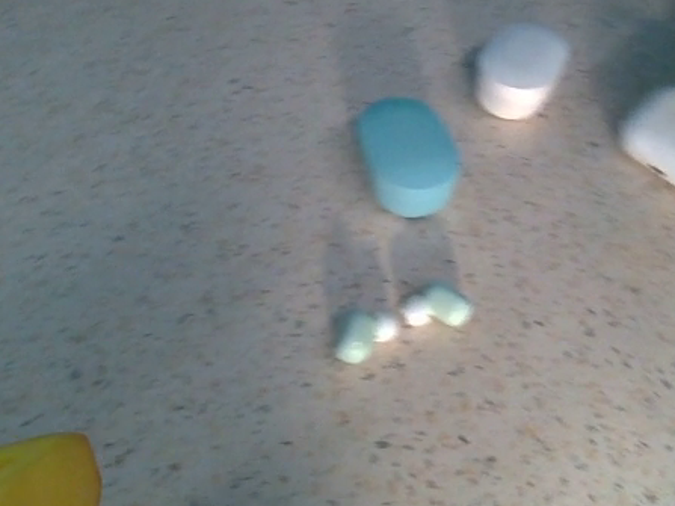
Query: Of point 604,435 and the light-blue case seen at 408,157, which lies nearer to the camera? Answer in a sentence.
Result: For point 604,435 versus the light-blue case seen at 408,157, closer to the camera is point 604,435.
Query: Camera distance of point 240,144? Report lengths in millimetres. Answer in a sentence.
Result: Point 240,144 is at a depth of 294mm.
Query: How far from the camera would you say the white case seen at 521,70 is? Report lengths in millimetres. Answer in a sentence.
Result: The camera sees the white case seen at 521,70 at a depth of 288mm.
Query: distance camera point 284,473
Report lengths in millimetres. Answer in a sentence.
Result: Relative to the camera, point 284,473 sits at a depth of 205mm.
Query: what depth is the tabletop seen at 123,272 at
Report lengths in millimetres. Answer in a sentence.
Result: In this image, the depth of the tabletop seen at 123,272 is roughly 253mm.
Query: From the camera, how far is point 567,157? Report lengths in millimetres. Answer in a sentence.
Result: From the lens, point 567,157 is about 289mm away.
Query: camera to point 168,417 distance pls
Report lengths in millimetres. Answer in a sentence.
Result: The distance from the camera to point 168,417 is 217mm.
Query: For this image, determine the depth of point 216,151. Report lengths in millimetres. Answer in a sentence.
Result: Measured from the camera, point 216,151 is 291mm away.
